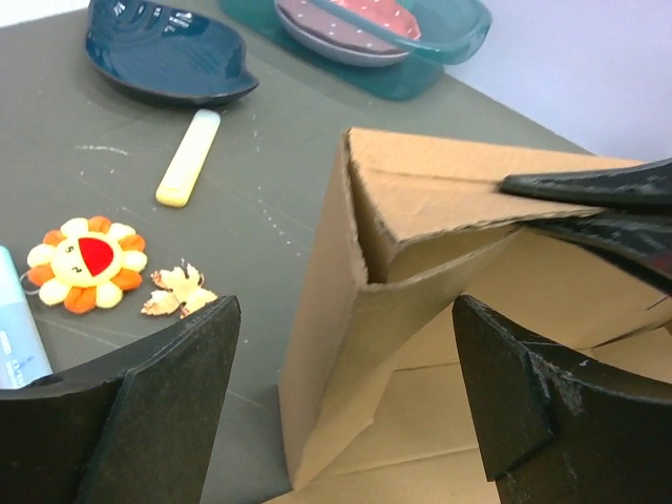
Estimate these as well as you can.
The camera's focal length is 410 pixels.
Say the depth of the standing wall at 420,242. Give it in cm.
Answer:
Approximately 10.0 cm.
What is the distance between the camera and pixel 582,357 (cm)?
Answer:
9.0 cm from the camera.
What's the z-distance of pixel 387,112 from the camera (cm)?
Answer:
Approximately 48.5 cm.
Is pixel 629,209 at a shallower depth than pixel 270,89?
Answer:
yes
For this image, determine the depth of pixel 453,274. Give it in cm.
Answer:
Close to 11.9 cm.
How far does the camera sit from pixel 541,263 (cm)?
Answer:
Close to 16.4 cm.
